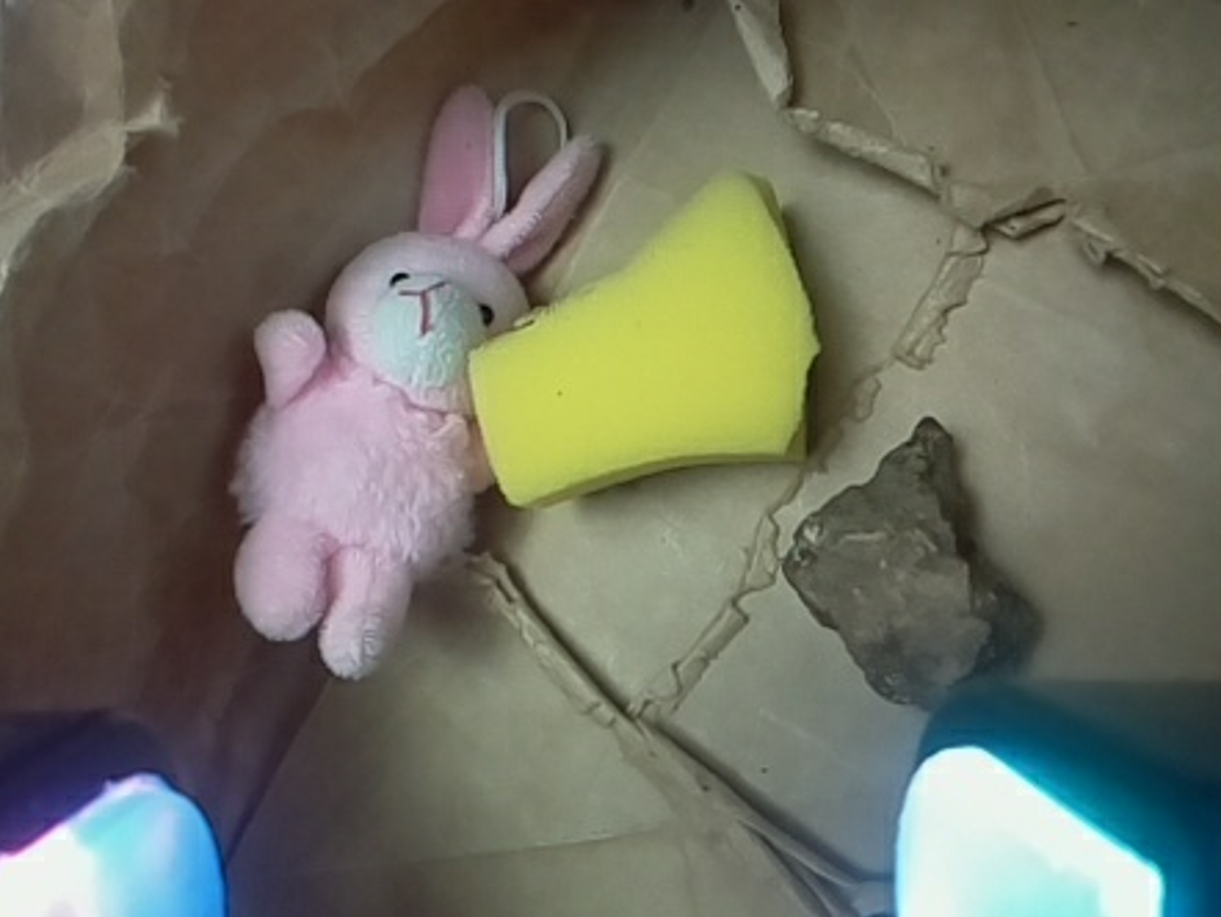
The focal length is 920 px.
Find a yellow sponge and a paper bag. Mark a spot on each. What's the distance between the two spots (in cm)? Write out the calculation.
Yellow sponge: at (667, 343), depth ≈ 13.4 cm
Paper bag: at (31, 274), depth ≈ 11.5 cm
Offset in the image plane ≈ 8.5 cm
Depth offset = 13.4 − 11.5 = 1.9 cm
Distance = √(offset in the image plane² + depth offset²) = √(8.5² + 1.9²) = 8.7 cm
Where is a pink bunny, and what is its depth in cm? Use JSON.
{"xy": [374, 459], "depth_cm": 15.1}
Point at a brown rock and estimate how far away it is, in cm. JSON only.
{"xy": [907, 578], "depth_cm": 12.0}
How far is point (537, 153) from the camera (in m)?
0.18
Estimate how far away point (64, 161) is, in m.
0.12
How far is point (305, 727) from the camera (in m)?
0.19
